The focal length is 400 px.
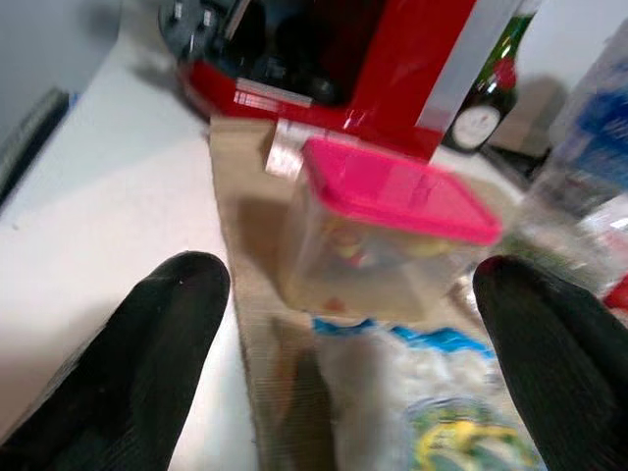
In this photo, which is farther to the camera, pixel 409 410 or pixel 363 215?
pixel 363 215

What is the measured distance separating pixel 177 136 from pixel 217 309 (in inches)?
9.84

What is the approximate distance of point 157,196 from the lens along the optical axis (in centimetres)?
24.6

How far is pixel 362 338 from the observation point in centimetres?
16.3

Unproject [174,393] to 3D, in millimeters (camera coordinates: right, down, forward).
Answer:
(-26, 29, 73)

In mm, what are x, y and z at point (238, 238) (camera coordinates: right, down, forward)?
(-45, 3, 236)

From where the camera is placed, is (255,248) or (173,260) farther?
(255,248)

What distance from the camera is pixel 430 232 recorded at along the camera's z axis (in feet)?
0.60

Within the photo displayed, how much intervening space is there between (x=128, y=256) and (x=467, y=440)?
0.17m

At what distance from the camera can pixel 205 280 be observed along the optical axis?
89 mm

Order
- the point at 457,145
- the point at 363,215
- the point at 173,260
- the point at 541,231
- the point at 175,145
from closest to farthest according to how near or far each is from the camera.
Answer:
the point at 173,260 → the point at 363,215 → the point at 541,231 → the point at 175,145 → the point at 457,145

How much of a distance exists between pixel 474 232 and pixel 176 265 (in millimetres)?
146

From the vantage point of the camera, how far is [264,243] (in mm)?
238

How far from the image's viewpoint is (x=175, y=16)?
308 mm

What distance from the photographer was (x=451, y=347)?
0.18m

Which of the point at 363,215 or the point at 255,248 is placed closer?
the point at 363,215

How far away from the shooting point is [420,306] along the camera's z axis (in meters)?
0.21

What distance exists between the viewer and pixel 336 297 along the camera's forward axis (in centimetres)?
19.7

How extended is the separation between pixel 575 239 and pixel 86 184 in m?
0.27

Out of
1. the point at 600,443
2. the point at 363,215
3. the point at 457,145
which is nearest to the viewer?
the point at 600,443

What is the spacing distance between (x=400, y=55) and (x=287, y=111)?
0.343ft

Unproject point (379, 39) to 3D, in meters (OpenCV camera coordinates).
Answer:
(0.050, -0.155, 0.319)

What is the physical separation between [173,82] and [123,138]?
0.13m
